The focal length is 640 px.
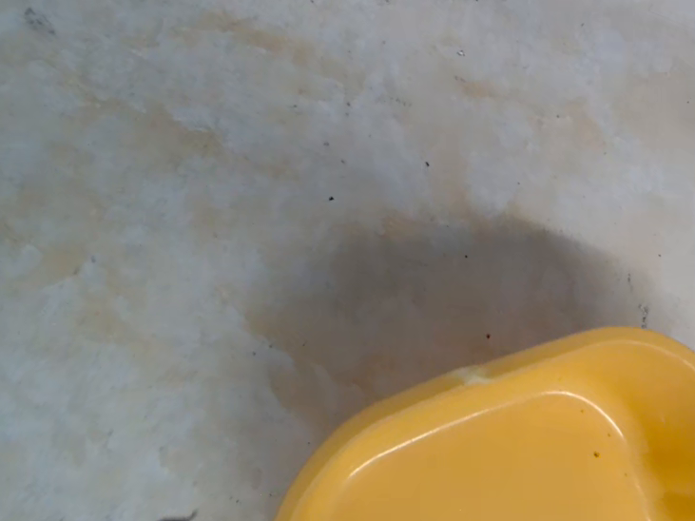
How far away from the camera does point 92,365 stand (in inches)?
10.10

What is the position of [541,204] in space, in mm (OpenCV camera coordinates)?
(87, -23, 276)

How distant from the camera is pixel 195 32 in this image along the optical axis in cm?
28.5

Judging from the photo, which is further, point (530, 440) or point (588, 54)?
point (588, 54)

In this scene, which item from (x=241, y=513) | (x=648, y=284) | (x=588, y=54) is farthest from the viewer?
(x=588, y=54)

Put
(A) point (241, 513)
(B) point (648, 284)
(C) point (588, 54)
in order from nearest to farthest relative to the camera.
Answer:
(A) point (241, 513) → (B) point (648, 284) → (C) point (588, 54)

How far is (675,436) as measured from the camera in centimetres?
23.2

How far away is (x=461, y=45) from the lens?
0.290 meters

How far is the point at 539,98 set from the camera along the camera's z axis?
28.7 centimetres

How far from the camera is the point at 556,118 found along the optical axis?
28.5cm

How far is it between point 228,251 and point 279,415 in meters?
0.062

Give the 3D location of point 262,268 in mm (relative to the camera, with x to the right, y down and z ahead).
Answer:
(-30, 2, 266)

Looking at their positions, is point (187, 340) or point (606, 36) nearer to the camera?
point (187, 340)

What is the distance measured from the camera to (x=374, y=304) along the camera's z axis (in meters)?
0.265

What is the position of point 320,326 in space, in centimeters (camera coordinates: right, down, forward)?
(-0.8, 2.3, 26.2)

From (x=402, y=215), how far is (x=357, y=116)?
0.046m

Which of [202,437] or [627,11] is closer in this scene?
[202,437]

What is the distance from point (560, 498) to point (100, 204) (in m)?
0.207

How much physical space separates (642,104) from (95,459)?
0.266 meters

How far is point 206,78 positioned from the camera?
281mm

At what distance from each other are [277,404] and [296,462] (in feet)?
0.068

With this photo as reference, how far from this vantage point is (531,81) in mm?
288

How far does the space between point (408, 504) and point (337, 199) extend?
4.51 inches
